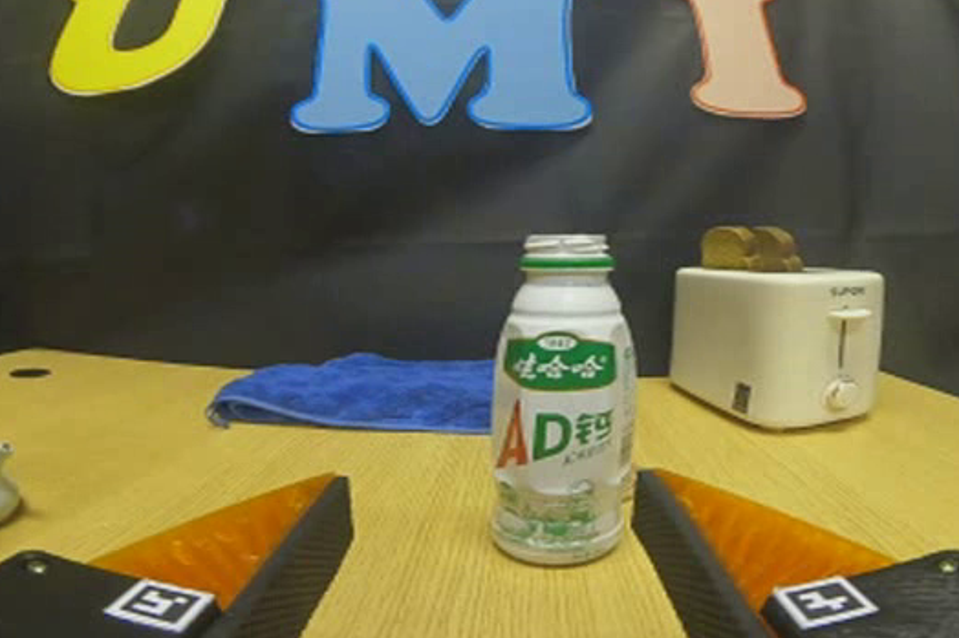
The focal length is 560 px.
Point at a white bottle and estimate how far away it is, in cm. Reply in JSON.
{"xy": [566, 351], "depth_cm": 22.5}
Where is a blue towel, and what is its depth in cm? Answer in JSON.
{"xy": [370, 392], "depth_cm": 48.1}
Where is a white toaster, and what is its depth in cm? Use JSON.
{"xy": [776, 328], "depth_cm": 40.3}
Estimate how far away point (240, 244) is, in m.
0.623
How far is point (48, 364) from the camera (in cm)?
57.4
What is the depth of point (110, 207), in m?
0.601
